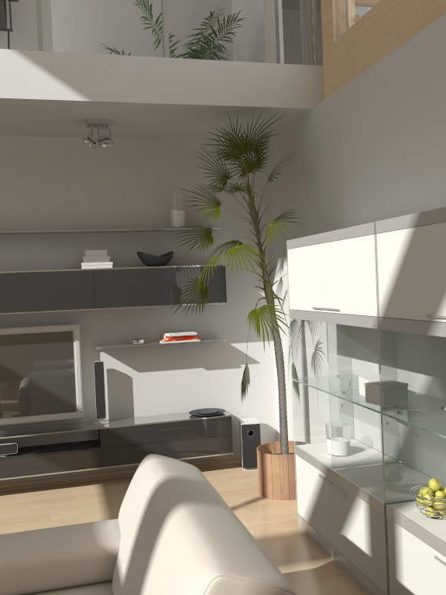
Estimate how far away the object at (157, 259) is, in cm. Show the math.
Edge pixels: (137, 255), (173, 255)
Physical size ≈ 28.7 cm
Apparent size = 173 − 137 = 36 px
Focal length ≈ 690 px
Distance from the camera = focal length × physical size / apparent size = 690 × 28.7 / 36 = 550.1 cm
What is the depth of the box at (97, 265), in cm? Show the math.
Edge pixels: (81, 265), (112, 265)
Physical size ≈ 24.4 cm
Apparent size = 112 − 81 = 31 px
Distance from the camera = focal length × physical size / apparent size = 690 × 24.4 / 31 = 543.1 cm
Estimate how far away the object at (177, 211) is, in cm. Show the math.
Edge pixels: (177, 191), (178, 227)
Physical size ≈ 28.6 cm
Apparent size = √((178 − 177)² + (227 − 191)²) = 36 px
Distance from the camera = focal length × physical size / apparent size = 690 × 28.6 / 36 = 548.2 cm
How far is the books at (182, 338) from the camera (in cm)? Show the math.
Edge pixels: (160, 340), (198, 338)
Physical size ≈ 30.7 cm
Apparent size = √((198 − 160)² + (340 − 338)²) = 38 px
Distance from the camera = focal length × physical size / apparent size = 690 × 30.7 / 38 = 557.4 cm
